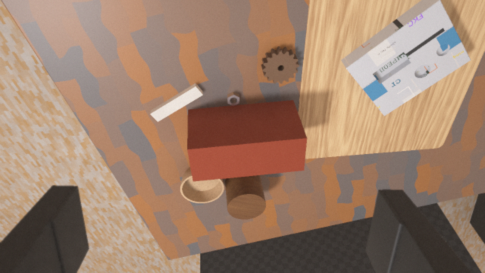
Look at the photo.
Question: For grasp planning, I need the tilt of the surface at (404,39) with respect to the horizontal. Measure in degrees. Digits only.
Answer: 0

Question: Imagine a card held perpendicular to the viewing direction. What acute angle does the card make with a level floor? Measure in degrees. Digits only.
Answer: 40

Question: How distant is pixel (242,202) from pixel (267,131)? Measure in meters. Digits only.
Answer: 0.12

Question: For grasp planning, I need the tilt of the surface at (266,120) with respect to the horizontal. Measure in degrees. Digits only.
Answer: 90

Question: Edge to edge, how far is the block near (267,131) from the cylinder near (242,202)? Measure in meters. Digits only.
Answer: 0.06

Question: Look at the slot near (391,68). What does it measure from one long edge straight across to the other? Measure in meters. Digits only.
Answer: 0.02

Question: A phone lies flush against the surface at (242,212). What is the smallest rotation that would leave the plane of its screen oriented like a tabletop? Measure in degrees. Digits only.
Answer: 0

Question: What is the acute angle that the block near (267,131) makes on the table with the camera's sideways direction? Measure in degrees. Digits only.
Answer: 2

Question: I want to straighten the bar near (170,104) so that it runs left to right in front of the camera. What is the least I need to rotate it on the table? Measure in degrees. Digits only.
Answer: 32

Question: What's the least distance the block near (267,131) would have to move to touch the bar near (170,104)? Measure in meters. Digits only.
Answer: 0.01

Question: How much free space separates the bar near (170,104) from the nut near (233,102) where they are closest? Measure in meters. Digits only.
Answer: 0.03

